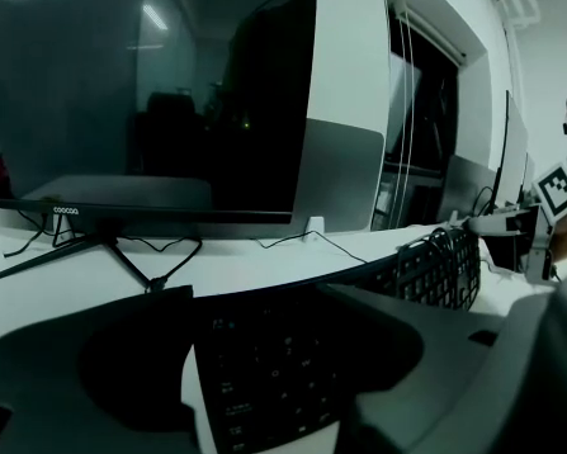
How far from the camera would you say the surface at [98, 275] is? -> 8.3 inches.
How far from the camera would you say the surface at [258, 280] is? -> 11.6 inches.
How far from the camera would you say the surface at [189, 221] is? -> 8.7 inches.
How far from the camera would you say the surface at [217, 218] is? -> 9.1 inches.
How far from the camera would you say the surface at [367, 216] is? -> 18.4 inches.
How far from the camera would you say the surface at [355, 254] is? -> 15.9 inches.
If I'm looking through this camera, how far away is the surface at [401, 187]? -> 37.1 inches.
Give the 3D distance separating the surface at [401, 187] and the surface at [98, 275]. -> 46.9 inches.
